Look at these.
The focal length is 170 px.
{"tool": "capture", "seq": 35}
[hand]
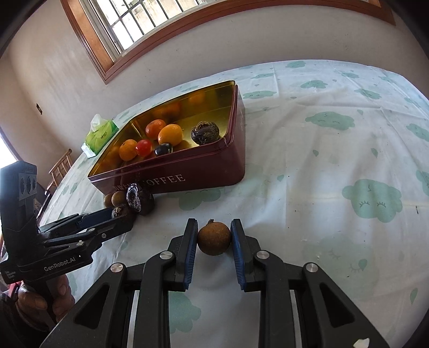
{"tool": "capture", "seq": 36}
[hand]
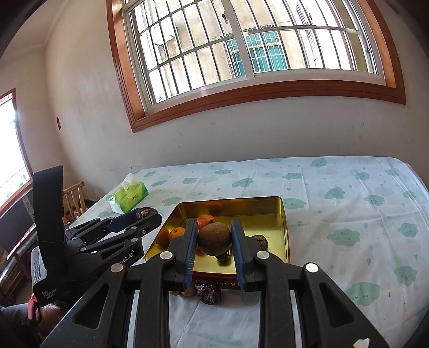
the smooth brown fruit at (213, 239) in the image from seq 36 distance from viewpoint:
4.2 in
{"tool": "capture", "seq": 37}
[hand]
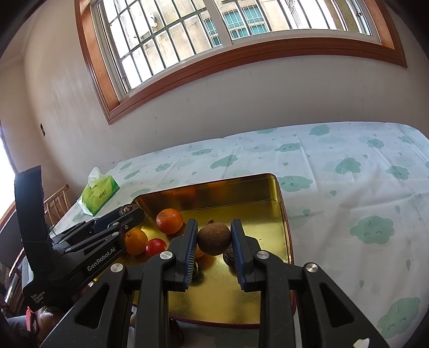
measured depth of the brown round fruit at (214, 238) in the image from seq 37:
4.0 in
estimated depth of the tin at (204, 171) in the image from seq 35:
6.0 in
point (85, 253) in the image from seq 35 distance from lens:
3.7 in
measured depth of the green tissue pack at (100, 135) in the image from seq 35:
17.4 in
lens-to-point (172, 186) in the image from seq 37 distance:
14.6 in
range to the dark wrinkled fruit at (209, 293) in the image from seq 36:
7.7 in
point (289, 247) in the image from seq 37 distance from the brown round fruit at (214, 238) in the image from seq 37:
2.6 in
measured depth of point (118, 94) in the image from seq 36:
33.9 in
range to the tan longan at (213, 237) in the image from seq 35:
4.2 in
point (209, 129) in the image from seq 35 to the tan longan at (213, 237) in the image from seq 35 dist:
5.6 in
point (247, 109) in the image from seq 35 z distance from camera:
9.7 in
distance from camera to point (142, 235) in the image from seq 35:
6.3 in
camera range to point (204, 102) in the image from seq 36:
27.2 in
